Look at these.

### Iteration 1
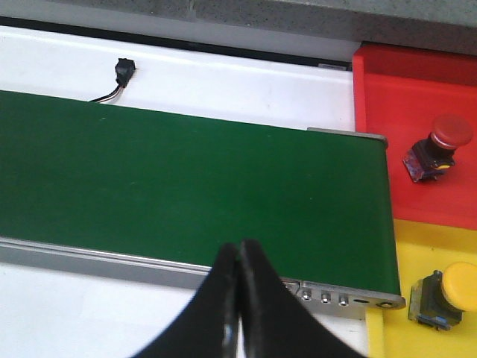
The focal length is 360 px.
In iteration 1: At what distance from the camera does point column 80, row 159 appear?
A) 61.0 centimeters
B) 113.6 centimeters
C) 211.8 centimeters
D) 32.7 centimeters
D

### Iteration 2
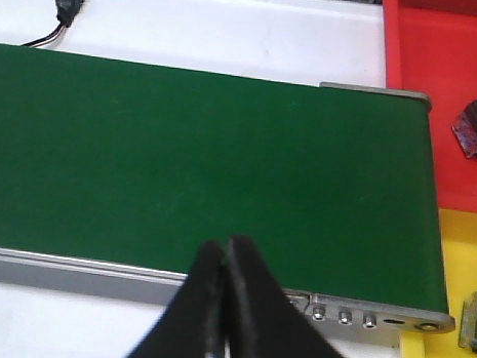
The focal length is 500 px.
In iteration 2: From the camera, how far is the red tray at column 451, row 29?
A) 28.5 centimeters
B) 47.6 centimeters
B
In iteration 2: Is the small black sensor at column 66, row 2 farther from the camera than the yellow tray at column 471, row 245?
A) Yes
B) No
A

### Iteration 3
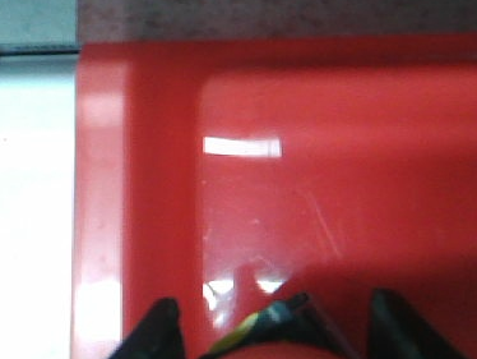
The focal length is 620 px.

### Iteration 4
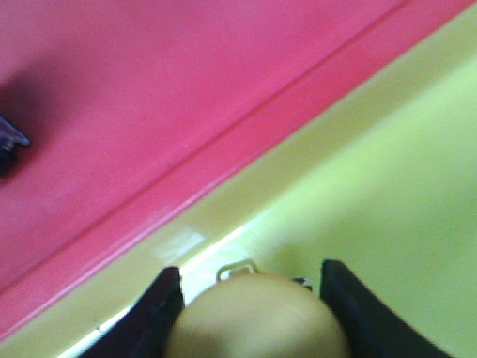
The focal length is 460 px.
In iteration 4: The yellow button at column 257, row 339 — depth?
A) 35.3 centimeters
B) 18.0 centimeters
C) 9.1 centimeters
C
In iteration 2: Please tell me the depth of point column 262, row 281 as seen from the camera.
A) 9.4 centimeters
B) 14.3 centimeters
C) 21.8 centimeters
A
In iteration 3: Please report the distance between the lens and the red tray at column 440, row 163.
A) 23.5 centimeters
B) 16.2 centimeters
B
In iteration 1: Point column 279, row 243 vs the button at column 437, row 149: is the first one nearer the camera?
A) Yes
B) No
A
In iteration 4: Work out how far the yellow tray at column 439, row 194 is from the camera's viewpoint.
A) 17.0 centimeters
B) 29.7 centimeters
A
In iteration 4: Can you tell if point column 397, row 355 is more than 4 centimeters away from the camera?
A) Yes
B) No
A
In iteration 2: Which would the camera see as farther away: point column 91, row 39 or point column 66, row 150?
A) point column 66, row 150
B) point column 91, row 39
B
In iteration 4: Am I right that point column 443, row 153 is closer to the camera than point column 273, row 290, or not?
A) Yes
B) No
B
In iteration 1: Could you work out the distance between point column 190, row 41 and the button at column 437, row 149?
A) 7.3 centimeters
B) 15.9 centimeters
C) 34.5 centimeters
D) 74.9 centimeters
C
